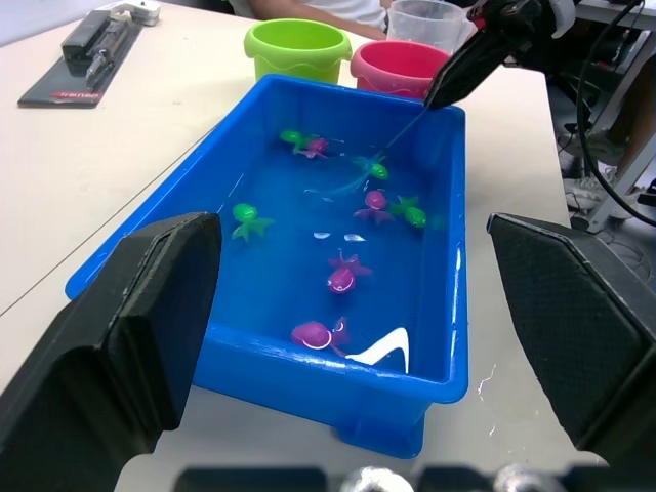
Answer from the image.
| the spot at pixel (369,353)/the spot at pixel (275,258) closer to camera | The spot at pixel (369,353). |
| the spot at pixel (128,80) depth (from camera) | 50.3 cm. |
| camera depth of the spot at pixel (368,202) | 33.3 cm. |
| distance from camera to the spot at pixel (597,376) | 6.2 cm. |
| line length the spot at pixel (275,258) to the spot at pixel (128,80) | 37.7 cm. |
| the spot at pixel (482,73) depth from viewpoint | 30.6 cm. |
| depth of the spot at pixel (405,113) | 33.9 cm. |
